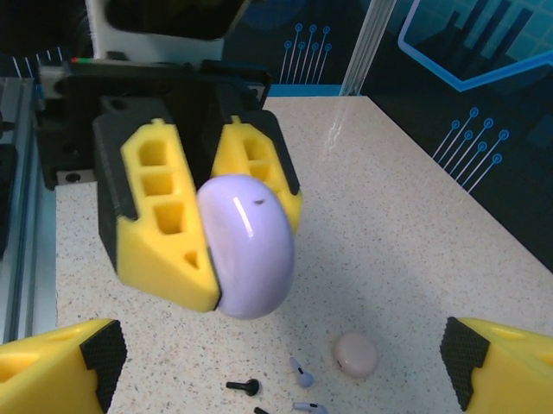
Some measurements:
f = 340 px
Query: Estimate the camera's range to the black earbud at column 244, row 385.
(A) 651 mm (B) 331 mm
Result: B
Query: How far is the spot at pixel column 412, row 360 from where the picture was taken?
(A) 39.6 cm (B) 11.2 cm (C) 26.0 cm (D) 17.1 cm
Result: A
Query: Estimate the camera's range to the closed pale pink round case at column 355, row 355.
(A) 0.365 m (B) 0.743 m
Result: A
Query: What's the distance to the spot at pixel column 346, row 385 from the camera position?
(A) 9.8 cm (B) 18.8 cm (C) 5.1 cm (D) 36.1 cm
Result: D
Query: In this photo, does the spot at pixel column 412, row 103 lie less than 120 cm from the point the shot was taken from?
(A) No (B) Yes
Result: B
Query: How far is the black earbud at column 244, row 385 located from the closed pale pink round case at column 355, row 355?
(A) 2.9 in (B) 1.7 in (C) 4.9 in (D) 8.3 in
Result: C
